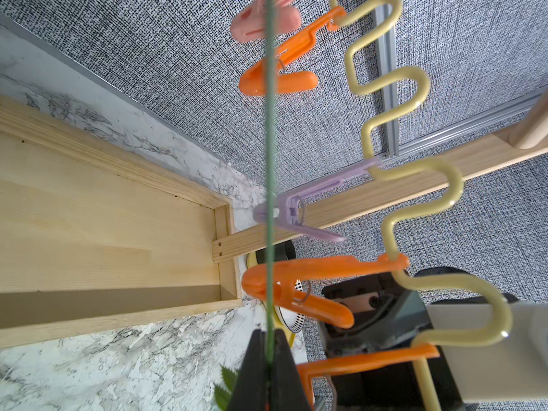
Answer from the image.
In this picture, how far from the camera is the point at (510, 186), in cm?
Roughly 71.4 cm

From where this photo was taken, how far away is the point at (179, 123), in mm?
Roughly 561 mm

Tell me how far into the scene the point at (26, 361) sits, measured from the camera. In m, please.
Roughly 0.221 m

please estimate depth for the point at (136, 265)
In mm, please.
Roughly 351 mm

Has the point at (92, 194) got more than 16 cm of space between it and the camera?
Yes

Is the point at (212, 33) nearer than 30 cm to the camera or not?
No

